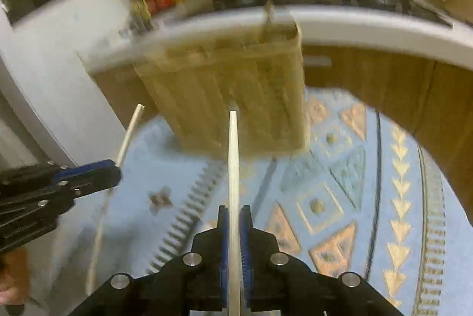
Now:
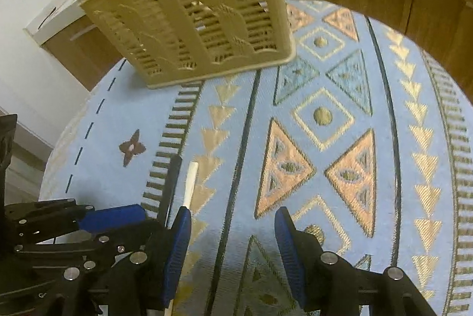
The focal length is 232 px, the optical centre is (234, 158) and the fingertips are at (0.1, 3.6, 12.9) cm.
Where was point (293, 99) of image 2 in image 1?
[297, 189]
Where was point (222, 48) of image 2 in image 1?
[247, 135]
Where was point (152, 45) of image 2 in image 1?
[191, 118]
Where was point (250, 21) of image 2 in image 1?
[274, 117]
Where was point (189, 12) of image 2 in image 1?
[224, 101]
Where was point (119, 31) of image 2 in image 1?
[166, 100]
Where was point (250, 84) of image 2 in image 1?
[265, 169]
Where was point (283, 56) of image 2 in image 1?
[297, 147]
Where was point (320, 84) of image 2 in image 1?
[322, 178]
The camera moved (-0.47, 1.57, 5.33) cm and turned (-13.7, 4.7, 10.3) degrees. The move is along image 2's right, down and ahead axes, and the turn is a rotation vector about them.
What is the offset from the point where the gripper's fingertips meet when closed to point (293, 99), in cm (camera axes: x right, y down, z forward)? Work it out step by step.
Same point in image 1: (297, 189)
Lens distortion: too large to triangulate
Depth by eye ≈ 20.3 cm
Right of the camera ≈ 5.4 cm
Down from the camera ≈ -5.4 cm
Offset = (right, down, depth) − fingertips = (5.4, -5.4, 20.3) − (0.1, 3.6, 12.9) = (5.3, -9.0, 7.4) cm
Would closing now pinch that exact spot? no
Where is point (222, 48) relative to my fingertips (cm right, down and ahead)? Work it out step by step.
Same point in image 1: (247, 135)
Lens distortion: too large to triangulate
Depth by eye ≈ 20.9 cm
Right of the camera ≈ -1.2 cm
Down from the camera ≈ -10.8 cm
Offset = (right, down, depth) − fingertips = (-1.2, -10.8, 20.9) − (0.1, 3.6, 12.9) = (-1.3, -14.4, 8.0) cm
Would closing now pinch that exact spot? no
